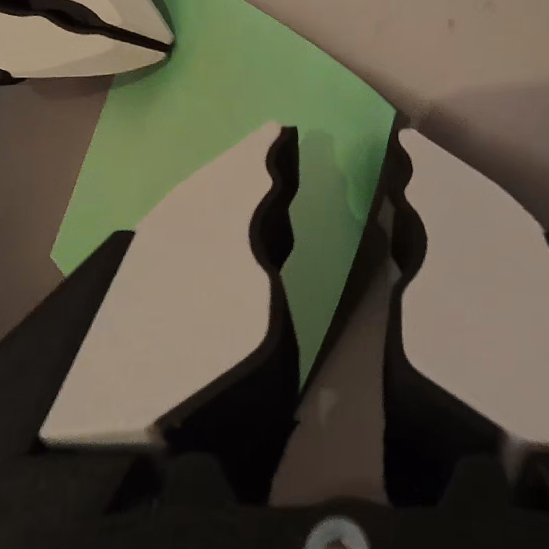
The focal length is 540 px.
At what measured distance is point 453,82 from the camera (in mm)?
135

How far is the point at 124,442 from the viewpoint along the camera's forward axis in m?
0.069

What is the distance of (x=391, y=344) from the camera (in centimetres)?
7.7

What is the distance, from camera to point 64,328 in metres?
0.081

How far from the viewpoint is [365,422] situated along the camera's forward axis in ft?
0.551

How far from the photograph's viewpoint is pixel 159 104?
0.219 meters

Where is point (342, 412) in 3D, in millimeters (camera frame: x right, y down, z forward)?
(22, 40, 173)

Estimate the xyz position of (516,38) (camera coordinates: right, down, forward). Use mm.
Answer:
(61, -60, 122)

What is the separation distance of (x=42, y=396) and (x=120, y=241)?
0.029 meters

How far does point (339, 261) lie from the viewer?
168mm

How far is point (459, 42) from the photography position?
132mm

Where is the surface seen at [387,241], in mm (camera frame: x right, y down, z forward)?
(33, -11, 155)

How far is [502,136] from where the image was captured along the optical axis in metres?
0.128
